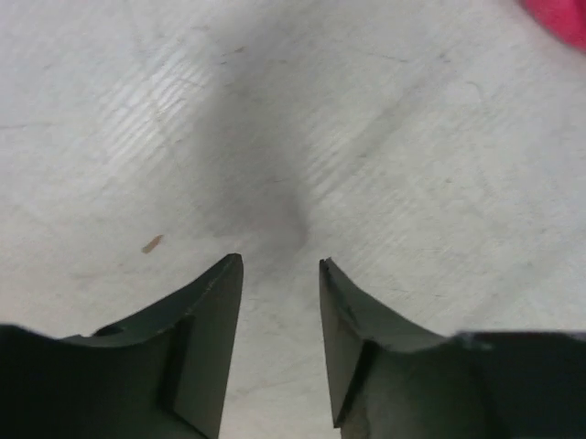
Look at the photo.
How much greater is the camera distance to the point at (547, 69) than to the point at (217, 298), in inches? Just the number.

2

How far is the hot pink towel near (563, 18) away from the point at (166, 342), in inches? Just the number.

7

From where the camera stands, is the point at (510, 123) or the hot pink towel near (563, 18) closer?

hot pink towel near (563, 18)

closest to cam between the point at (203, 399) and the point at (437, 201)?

point at (203, 399)

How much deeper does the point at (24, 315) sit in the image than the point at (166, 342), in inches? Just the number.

4

